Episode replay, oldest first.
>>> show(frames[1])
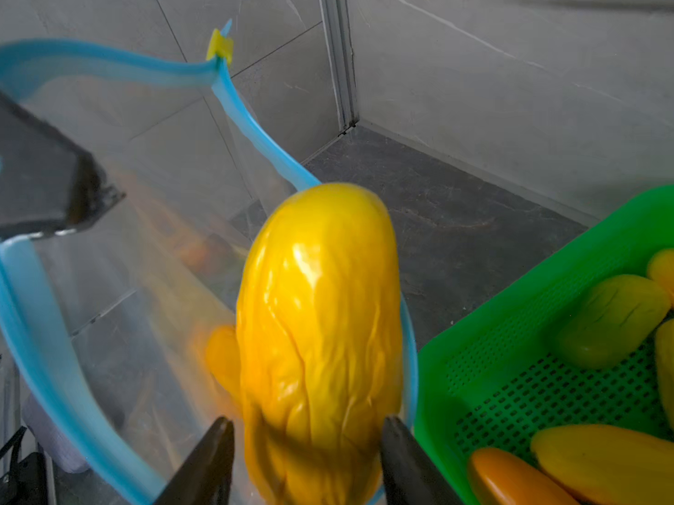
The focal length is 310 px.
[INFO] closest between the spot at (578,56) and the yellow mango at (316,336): the yellow mango at (316,336)
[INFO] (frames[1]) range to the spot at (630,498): 23.8 cm
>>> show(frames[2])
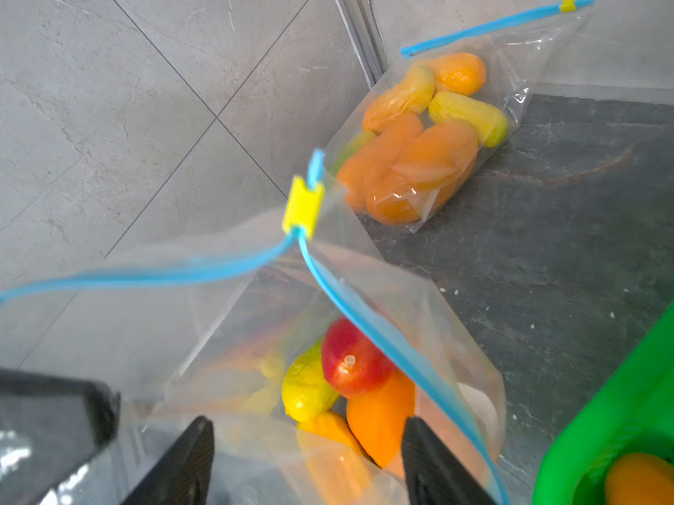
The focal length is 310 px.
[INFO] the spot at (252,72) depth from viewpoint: 44.9 cm
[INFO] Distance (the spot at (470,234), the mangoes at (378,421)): 22.5 cm
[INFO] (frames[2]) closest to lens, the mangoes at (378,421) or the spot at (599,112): the mangoes at (378,421)
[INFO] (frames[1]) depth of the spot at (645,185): 38.2 cm
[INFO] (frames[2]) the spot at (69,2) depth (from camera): 30.0 cm
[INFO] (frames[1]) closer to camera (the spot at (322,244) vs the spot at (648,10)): the spot at (322,244)
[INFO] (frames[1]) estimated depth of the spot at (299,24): 54.0 cm
